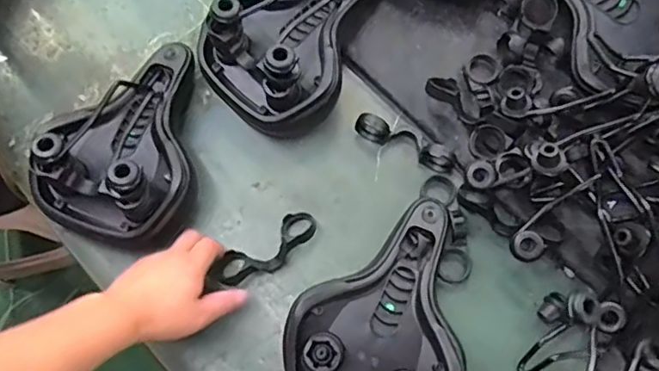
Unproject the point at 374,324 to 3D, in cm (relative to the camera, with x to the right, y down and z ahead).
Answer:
(4.8, 14.7, 60.5)

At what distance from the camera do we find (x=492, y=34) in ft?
2.37

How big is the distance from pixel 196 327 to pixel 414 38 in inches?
16.98

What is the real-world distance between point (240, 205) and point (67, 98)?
26.8 centimetres

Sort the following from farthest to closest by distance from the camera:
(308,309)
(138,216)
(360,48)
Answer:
(360,48) → (138,216) → (308,309)

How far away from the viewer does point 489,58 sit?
0.70 m

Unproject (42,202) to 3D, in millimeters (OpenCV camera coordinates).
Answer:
(-321, 19, 639)

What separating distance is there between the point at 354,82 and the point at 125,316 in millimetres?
403

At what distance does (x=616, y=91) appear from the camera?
61.7cm

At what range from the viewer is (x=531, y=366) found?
624mm

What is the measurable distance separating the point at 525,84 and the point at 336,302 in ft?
1.14

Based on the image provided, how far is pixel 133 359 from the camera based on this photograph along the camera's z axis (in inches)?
56.67

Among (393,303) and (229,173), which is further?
(229,173)

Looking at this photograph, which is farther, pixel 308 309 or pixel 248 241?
pixel 248 241

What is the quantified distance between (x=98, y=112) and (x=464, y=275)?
0.46 meters

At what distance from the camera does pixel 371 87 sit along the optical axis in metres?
0.73

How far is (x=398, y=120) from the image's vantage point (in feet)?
2.32

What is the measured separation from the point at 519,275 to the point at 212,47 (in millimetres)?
449

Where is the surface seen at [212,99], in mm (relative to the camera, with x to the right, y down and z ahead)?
(-150, -111, 735)

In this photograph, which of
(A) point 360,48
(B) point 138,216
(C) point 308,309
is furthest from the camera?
(A) point 360,48

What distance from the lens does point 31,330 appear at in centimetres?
44.5

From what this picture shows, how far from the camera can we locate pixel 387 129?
685 millimetres

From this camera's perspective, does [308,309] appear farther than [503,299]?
No
